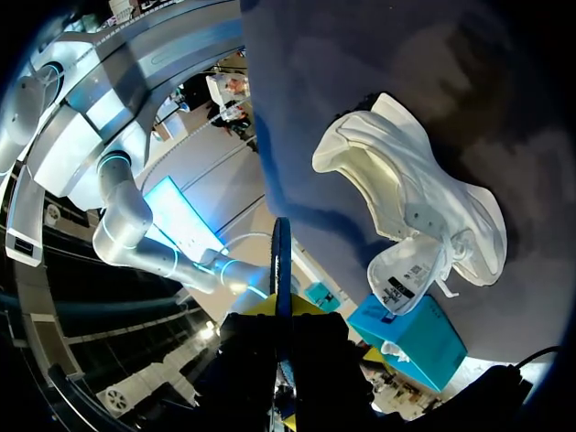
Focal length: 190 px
The scene depth at the surface at [219, 209] is 7.3ft.
The estimated distance from the surface at [219, 209] to the surface at [354, 104] is 7.2ft.
The Euclidean distance from the surface at [232, 236] to the surface at [179, 296] measures 15.9ft.
Of the surface at [414, 81] and the surface at [354, 104], the one sitting further away is the surface at [354, 104].
The distance from the camera to the surface at [179, 296] is 17.0ft.
The distance between the lens and the surface at [209, 233] is 6.1ft.
Seen from the camera, the surface at [124, 222] lies at a depth of 1.0ft.
The distance separating the surface at [124, 222] and the surface at [209, 233] is roughly 5.3ft.
